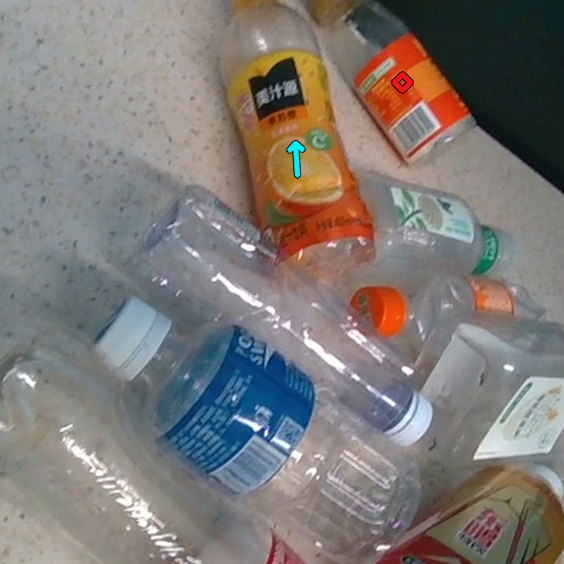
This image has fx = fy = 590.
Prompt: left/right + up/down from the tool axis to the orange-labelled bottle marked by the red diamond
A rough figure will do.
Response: The planar move that aligns the end effector with the orange-labelled bottle marked by the red diamond is 9 cm to the right and 3 cm up.

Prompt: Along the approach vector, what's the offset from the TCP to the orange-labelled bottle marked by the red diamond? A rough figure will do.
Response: The along-axis distance from the fingertips to the orange-labelled bottle marked by the red diamond works out to 40 cm.

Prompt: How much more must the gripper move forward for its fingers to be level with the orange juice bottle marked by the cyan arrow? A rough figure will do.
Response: Measured along the approach axis, the fingertips are short of the orange juice bottle marked by the cyan arrow by 27 cm.

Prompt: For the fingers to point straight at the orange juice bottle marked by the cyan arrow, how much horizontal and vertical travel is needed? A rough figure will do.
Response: For a straight-on approach to the orange juice bottle marked by the cyan arrow, shift the end effector 1 cm to the right and 1 cm up.

